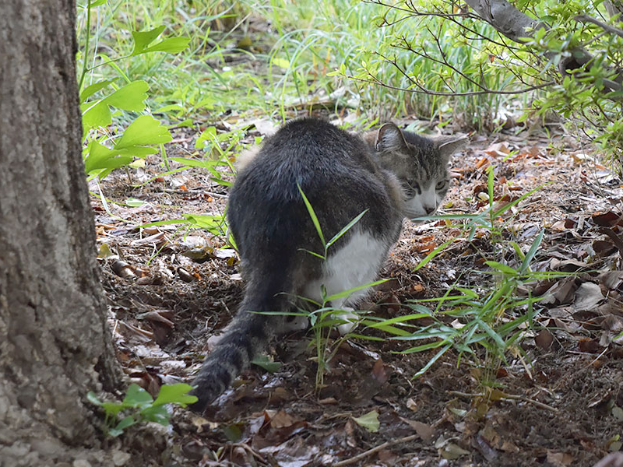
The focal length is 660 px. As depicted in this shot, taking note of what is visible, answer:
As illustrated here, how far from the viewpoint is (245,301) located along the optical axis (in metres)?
2.24

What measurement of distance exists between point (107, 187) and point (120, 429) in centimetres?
258

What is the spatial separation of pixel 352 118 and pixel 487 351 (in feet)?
11.4

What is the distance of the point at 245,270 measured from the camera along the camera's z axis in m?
2.47

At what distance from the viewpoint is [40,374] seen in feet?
4.98

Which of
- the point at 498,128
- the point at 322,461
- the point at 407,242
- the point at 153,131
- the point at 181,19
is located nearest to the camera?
the point at 322,461

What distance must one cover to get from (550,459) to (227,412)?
0.95m

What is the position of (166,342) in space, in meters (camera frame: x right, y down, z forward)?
(-0.54, 0.41, 2.48)

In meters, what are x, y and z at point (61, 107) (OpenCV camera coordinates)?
(-0.56, -0.28, 1.50)

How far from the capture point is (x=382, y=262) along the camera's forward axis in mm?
2721

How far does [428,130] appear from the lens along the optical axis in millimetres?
5163

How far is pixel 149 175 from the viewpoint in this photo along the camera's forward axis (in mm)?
4241

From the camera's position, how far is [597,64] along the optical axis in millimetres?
1711

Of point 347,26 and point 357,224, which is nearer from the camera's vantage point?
point 357,224

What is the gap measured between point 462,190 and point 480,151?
803mm

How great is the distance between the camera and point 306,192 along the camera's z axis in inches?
92.3

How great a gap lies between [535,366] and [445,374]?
0.34 metres

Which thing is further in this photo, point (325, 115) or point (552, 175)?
point (325, 115)

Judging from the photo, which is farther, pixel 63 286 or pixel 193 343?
pixel 193 343

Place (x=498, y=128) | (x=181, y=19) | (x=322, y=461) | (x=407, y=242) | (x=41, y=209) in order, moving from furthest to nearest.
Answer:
(x=181, y=19) > (x=498, y=128) > (x=407, y=242) > (x=322, y=461) > (x=41, y=209)

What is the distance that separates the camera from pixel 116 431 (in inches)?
61.8

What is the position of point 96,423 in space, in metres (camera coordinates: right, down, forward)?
(-0.52, 0.46, 1.61)

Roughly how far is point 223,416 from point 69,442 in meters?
0.56
